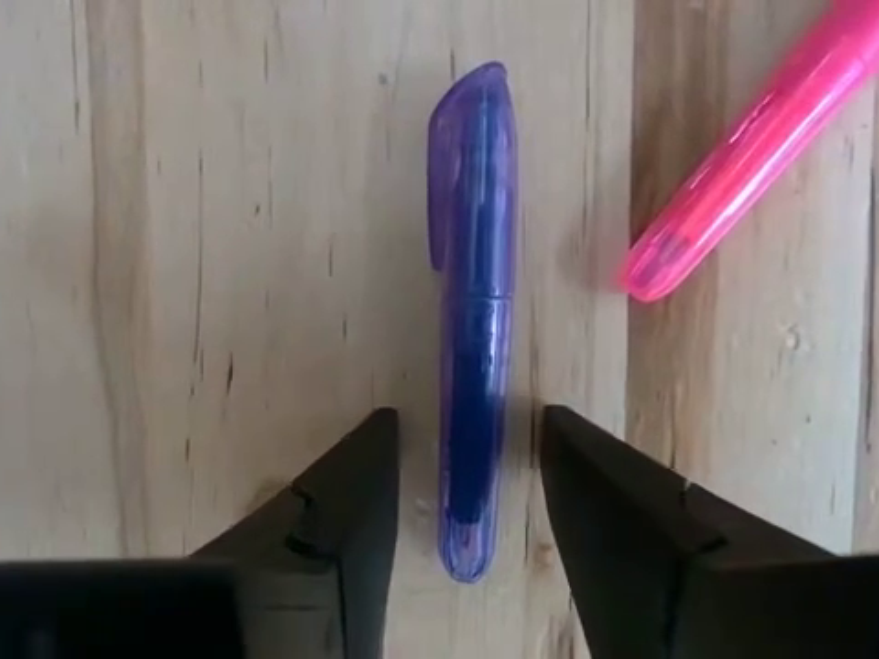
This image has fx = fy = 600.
Question: left/right + up/down from the tool axis to the pink highlighter @ x=867, y=28
Tell me briefly.
Answer: The offset is 4.9cm to the right and 6.6cm up.

Question: What's the camera depth reading for the pink highlighter @ x=867, y=28? Tell me briefly.
Answer: Its depth is about 7.8cm.

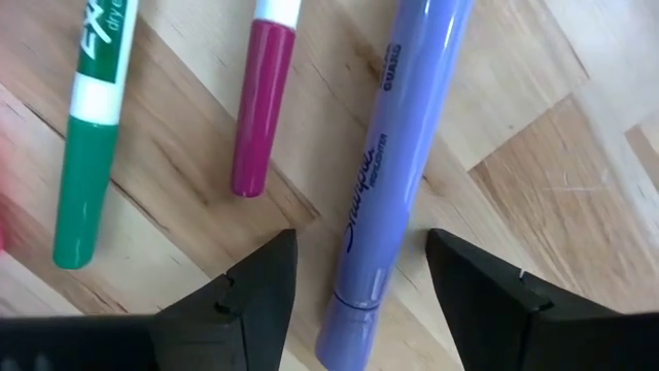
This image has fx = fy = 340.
Question: left/right + up/down from the tool axis to the purple marker @ x=430, y=20
Tell me briefly.
Answer: The offset is 1.1cm to the right and 6.4cm up.

Question: What's the camera depth reading for the green marker @ x=97, y=149? Tell me briefly.
Answer: Its depth is about 8.5cm.

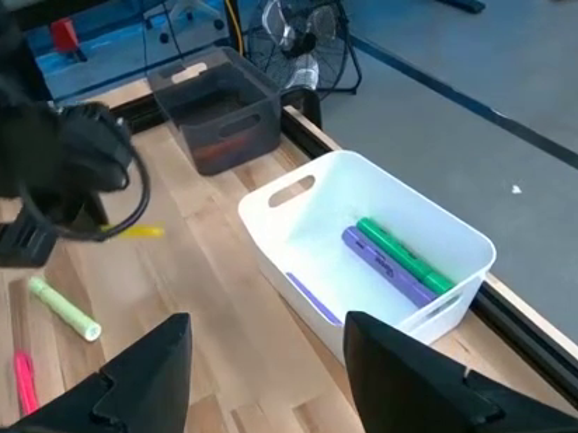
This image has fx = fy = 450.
Question: left/right + up/down from the tool axis to the red marker @ x=23, y=366
Tell me briefly.
Answer: The offset is 21.4cm to the left and 20.6cm down.

Question: What's the camera depth reading for the red marker @ x=23, y=366? Tell me briefly.
Answer: Its depth is about 44.2cm.

